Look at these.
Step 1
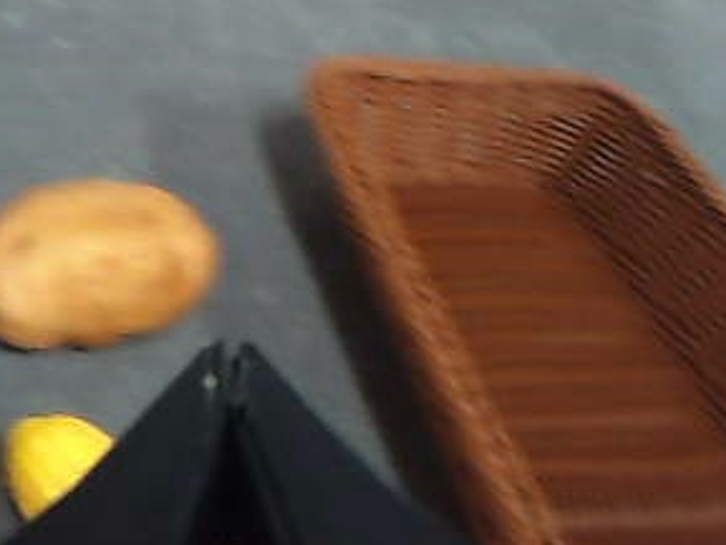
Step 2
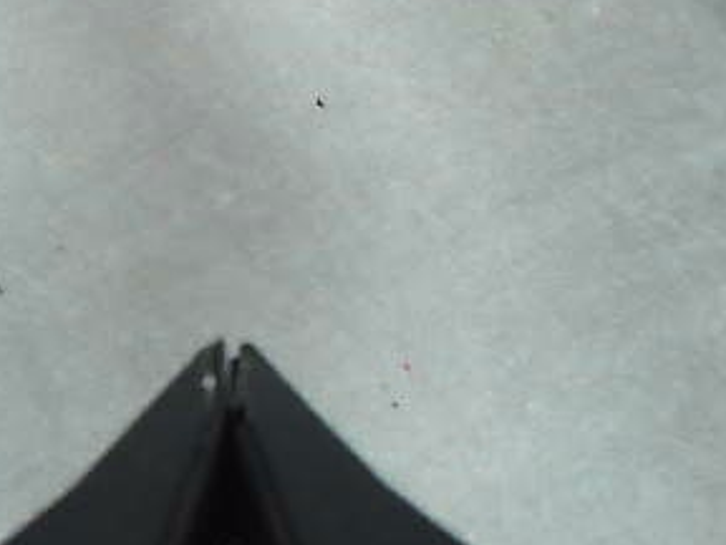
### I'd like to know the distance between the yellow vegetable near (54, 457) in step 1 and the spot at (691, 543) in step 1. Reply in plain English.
approx 24.9 centimeters

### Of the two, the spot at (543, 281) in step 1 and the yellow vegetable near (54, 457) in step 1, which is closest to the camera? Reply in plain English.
The yellow vegetable near (54, 457) in step 1, by the look of it.

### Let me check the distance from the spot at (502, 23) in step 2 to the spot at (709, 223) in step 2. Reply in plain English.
Best guess: 10.9 centimeters.

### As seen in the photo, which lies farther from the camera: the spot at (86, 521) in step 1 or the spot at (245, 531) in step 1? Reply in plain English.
My answer is the spot at (245, 531) in step 1.

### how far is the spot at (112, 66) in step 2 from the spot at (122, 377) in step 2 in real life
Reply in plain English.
Roughly 12.9 centimeters.

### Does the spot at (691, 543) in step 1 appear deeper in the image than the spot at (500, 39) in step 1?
Nope.

